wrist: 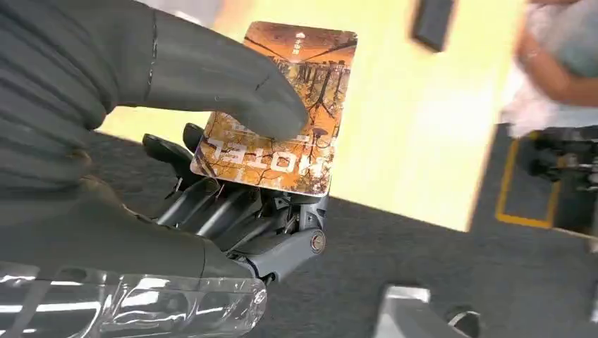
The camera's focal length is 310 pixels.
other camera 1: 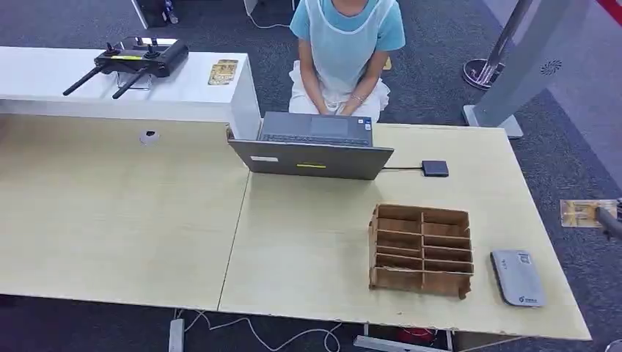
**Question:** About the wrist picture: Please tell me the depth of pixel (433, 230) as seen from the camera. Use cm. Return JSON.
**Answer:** {"estimate_cm": 157}

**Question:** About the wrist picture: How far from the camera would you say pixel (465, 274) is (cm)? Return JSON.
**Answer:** {"estimate_cm": 172}

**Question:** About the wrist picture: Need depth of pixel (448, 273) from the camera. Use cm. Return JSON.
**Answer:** {"estimate_cm": 166}

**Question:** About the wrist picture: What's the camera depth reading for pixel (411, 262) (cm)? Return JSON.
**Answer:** {"estimate_cm": 153}

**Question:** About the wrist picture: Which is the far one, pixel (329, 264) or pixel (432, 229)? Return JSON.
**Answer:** {"estimate": "pixel (432, 229)"}

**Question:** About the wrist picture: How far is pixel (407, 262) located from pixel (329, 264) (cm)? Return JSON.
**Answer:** {"estimate_cm": 46}

